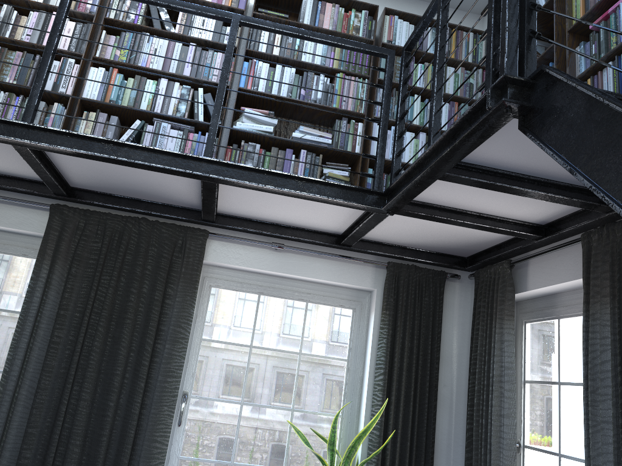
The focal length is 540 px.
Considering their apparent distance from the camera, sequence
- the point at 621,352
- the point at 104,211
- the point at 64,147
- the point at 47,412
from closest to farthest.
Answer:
the point at 621,352 → the point at 64,147 → the point at 47,412 → the point at 104,211

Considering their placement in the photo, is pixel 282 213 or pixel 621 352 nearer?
pixel 621 352

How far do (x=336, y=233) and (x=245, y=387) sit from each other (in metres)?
1.11

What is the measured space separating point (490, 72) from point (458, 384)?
7.69 ft

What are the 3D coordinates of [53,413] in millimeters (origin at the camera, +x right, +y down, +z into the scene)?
(-1393, 1095, 2914)

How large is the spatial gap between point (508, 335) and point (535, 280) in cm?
33

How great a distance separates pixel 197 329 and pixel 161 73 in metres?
1.62

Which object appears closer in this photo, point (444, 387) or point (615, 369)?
point (615, 369)

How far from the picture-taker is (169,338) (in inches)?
121

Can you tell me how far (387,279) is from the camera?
3.46 m

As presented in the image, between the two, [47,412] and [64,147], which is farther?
[47,412]

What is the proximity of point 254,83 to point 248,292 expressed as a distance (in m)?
1.36

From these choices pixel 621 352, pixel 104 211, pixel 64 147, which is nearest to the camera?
pixel 621 352

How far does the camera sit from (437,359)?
133 inches

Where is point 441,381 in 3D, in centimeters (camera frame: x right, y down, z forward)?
(83, 109, 343)

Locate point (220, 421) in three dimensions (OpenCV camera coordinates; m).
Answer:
(-0.55, 1.27, 3.26)

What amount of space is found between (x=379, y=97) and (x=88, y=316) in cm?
226

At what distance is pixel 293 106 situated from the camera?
355 centimetres

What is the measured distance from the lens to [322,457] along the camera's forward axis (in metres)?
3.11

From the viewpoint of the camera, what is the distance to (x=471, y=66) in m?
3.84

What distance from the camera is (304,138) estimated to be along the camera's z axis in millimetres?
3433

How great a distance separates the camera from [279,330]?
11.4 ft

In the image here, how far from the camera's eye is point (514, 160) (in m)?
2.11
